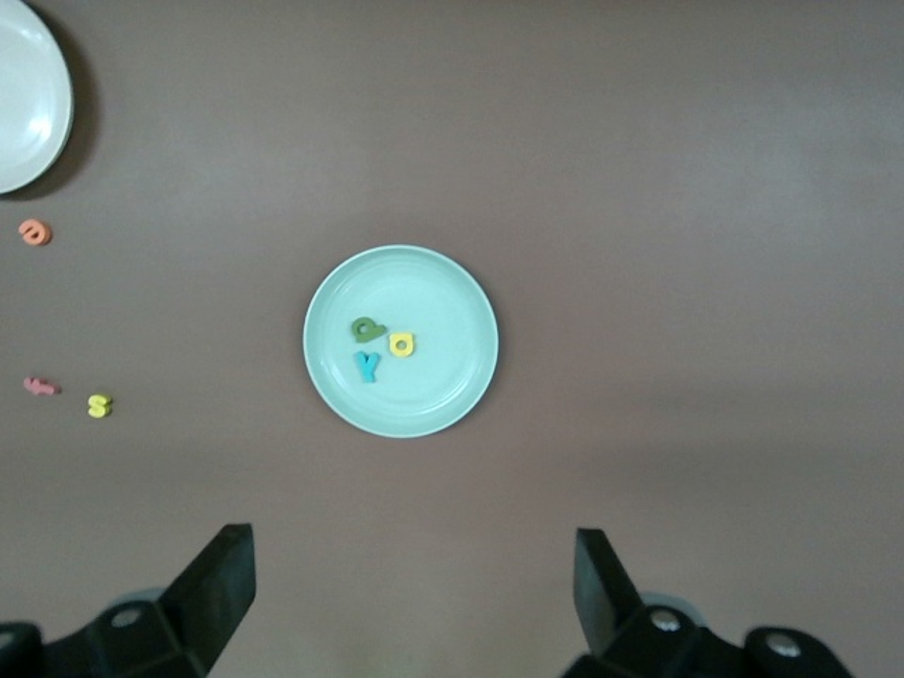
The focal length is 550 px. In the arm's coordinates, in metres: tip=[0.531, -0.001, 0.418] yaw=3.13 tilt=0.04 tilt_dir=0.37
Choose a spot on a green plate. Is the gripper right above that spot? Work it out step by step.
Green plate: at (439, 397)
Going straight down, the gripper lands at: (456, 346)
Offset right in the image ≈ -0.018 m
Offset up in the image ≈ -0.055 m
Image right, in the arm's axes = (cos(yaw), sin(yaw)) = (cos(3.13), sin(3.13)) = (-1.000, 0.012)
Image up, in the arm's axes = (-sin(yaw), cos(yaw)) = (-0.012, -1.000)
Move = offset right × image right + offset up × image up = -0.018 × (-1.000, 0.012) + (-0.055) × (-0.012, -1.000) = (0.019, 0.055) m
Goal = tip + move = (0.531, -0.001) + (0.019, 0.055) = (0.550, 0.054) m
Length of the move = √(0.019² + 0.055²) = 0.058 m
Lined up (within 0.02 m)? 0.058 ≥ 0.02, so no
